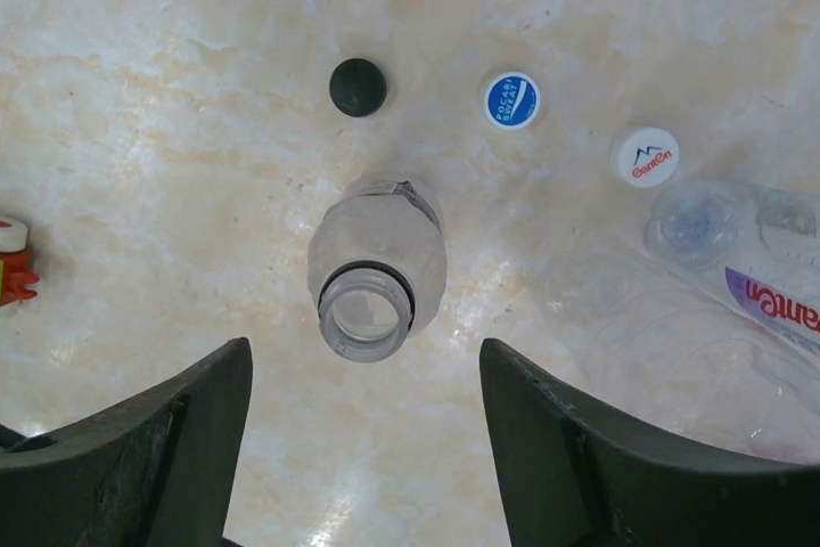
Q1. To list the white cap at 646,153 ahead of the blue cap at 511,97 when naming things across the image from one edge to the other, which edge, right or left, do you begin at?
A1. right

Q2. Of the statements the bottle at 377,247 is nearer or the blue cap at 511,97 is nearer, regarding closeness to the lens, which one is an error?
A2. the blue cap is nearer

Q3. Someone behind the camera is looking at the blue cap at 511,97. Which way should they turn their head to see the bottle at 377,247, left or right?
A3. left

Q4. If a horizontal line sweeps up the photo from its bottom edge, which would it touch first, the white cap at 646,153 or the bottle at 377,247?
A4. the bottle

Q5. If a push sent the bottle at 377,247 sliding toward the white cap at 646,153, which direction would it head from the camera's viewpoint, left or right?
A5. right

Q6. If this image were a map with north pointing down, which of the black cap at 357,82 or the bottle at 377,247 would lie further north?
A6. the bottle

